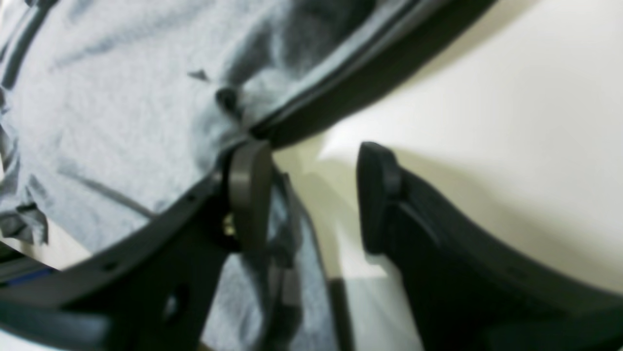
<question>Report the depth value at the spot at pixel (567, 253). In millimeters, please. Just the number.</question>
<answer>89</answer>
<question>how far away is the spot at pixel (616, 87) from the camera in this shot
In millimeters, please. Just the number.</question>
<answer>76</answer>
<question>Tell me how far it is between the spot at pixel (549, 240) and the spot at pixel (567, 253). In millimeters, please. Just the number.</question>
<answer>7</answer>
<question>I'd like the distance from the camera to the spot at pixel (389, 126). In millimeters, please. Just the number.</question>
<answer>106</answer>
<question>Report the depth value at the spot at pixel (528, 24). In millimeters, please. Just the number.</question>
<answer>84</answer>
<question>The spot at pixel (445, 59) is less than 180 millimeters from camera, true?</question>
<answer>yes</answer>
